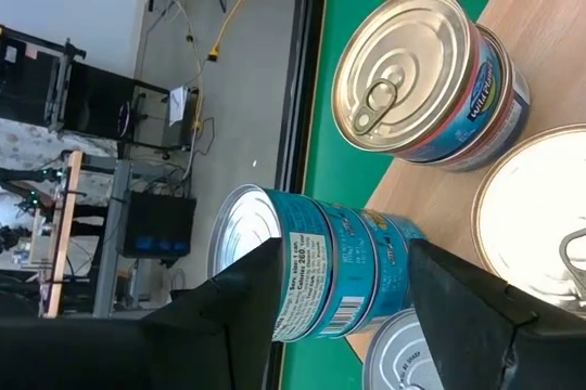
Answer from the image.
Is the silver-lidded tin seen at (x=563, y=225) leftwards compared to the claw? Reply YES or NO.
NO.
Is the silver lid seen at (x=405, y=69) leftwards compared to the claw? Reply YES or NO.
NO.
From what the wrist cam shows, up or down to be dead-on the silver lid seen at (x=405, y=69)?
up
Please estimate how far the silver lid seen at (x=405, y=69) lies ahead of the gripper tips along its pointing axis. Report lengths in centimetres. Number only.
8.8
